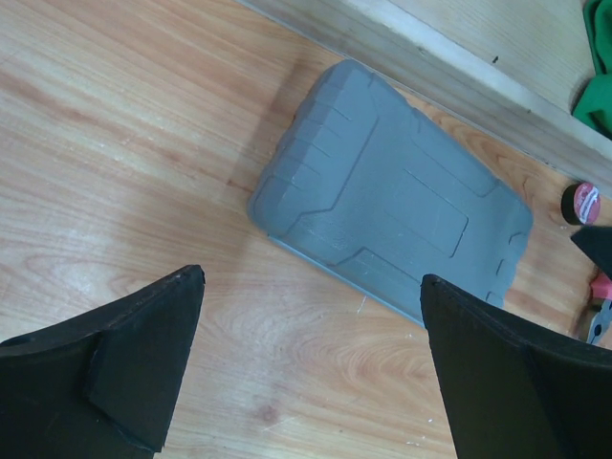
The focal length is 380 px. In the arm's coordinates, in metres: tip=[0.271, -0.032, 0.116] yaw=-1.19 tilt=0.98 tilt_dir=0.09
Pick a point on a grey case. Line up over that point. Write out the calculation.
Grey case: pixel (368, 191)
Where the gripper would land: (248, 266)
Gap right in the image ≈ 0.060 m
Gap up in the image ≈ 0.048 m
Image right, in the arm's axes = (cos(yaw), sin(yaw)) = (cos(-1.19), sin(-1.19)) = (0.372, -0.928)
Image up, in the arm's axes = (-sin(yaw), cos(yaw)) = (0.928, 0.372)
Move = gap right · image right + gap up · image up = 0.060 · (0.372, -0.928) + 0.048 · (0.928, 0.372) = (0.067, -0.038) m
Goal = tip + move = (0.271, -0.032) + (0.067, -0.038) = (0.338, -0.070) m
Length of the move = √(0.067² + (-0.038)²) = 0.077 m
Lined up to begin with (within 0.02 m)? 0.077 ≥ 0.02, so no
